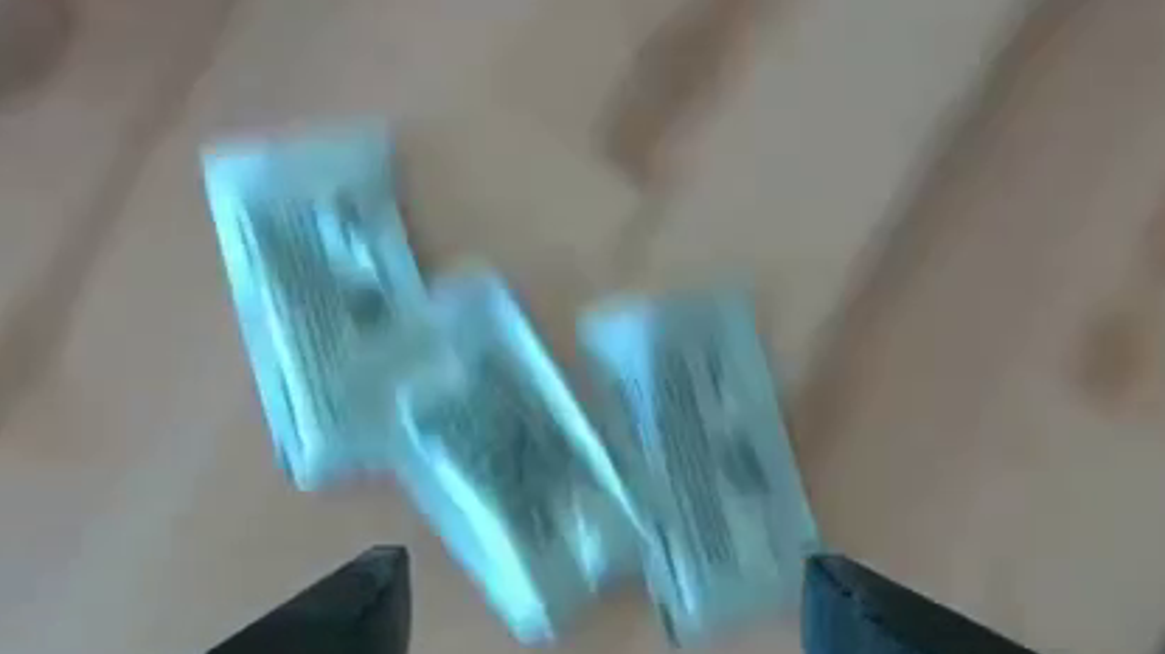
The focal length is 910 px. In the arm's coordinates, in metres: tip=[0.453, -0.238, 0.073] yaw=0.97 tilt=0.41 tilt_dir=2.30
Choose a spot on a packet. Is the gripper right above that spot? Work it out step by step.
Packet: pixel (677, 360)
Going straight down, the gripper lands at: (558, 565)
Error right in the image: about 0.023 m
Error up in the image: about 0.039 m
Image right, in the arm's axes = (cos(yaw), sin(yaw)) = (cos(0.97), sin(0.97)) = (0.565, 0.825)
Image up, in the arm's axes = (-sin(yaw), cos(yaw)) = (-0.825, 0.565)
Move = error right * image right + error up * image up = 0.023 * (0.565, 0.825) + 0.039 * (-0.825, 0.565) = (-0.019, 0.041) m
New position = tip + move = (0.453, -0.238) + (-0.019, 0.041) = (0.434, -0.197) m
Length of the move = sqrt((-0.019)^2 + 0.041^2) = 0.045 m
Lined up (within 0.02 m)? 0.045 >= 0.02, so no
